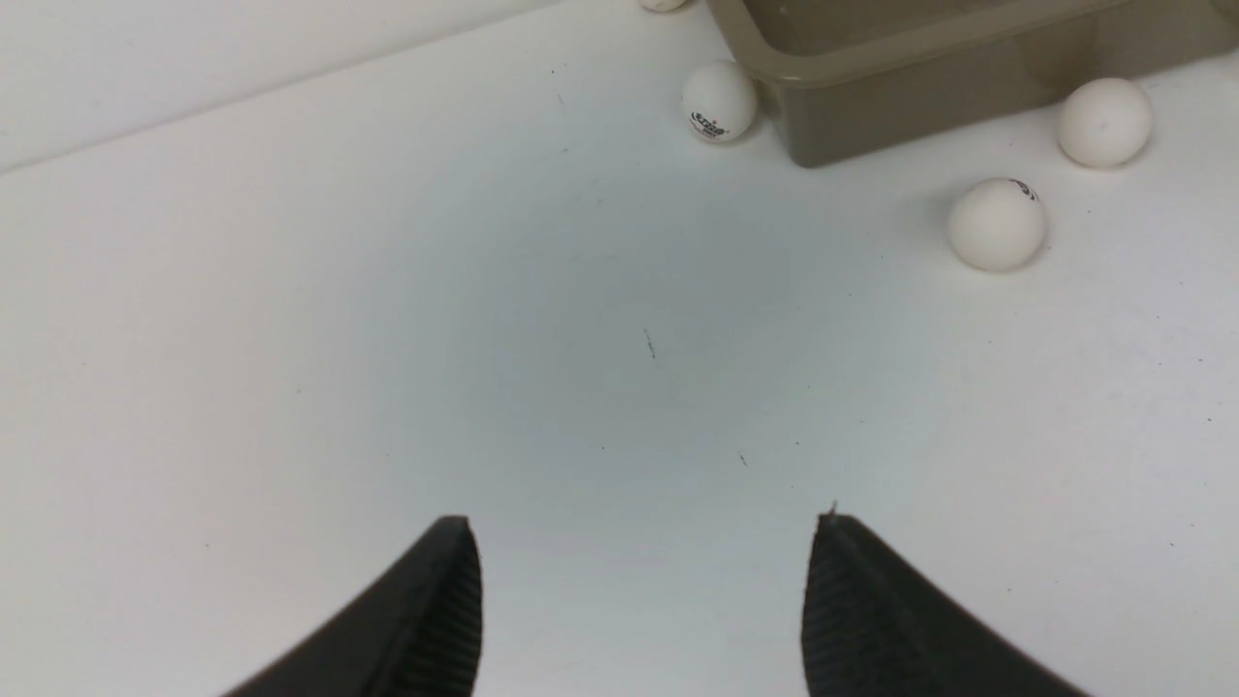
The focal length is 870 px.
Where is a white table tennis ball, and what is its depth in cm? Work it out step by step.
Position in the image: (995, 224)
Opposite edges: (966, 193), (1030, 258)
Size in pixels = √((1030 − 966)² + (258 − 193)²) = 91 px
Physical size ≈ 4.0 cm
Depth = focal length × physical size / size in pixels = 870 × 4.0 / 91 = 38.2 cm
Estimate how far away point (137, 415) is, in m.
0.419
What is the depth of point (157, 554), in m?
0.379
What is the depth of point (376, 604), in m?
0.090
